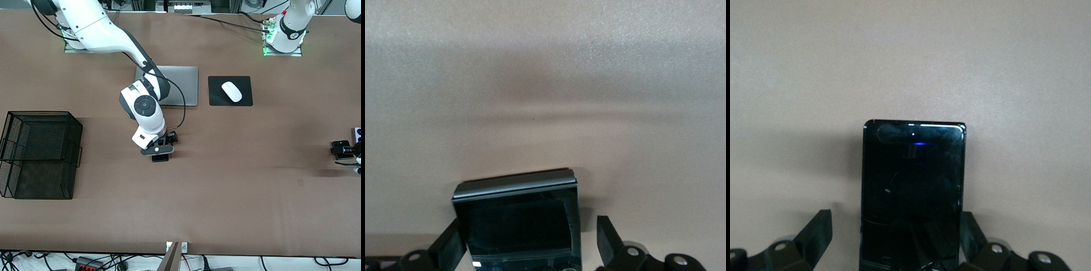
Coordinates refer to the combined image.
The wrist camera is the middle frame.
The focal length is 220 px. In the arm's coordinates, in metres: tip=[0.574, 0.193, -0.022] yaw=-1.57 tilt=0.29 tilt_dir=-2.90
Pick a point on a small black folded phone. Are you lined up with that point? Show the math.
Small black folded phone: pixel (517, 223)
Going straight down, the gripper lands at: (533, 220)
Error right in the image ~ -0.008 m
Error up in the image ~ 0.022 m
Image right, in the arm's axes = (cos(yaw), sin(yaw)) = (cos(-1.57), sin(-1.57)) = (0.001, -1.000)
Image up, in the arm's axes = (-sin(yaw), cos(yaw)) = (1.000, 0.001)
Move = error right * image right + error up * image up = -0.008 * (0.001, -1.000) + 0.022 * (1.000, 0.001) = (0.022, 0.008) m
Goal = tip + move = (0.574, 0.193) + (0.022, 0.008) = (0.596, 0.201) m
Distance to move = sqrt(0.022**2 + 0.008**2) = 0.023 m
Lined up (within 0.02 m)? 0.023 >= 0.02, so no
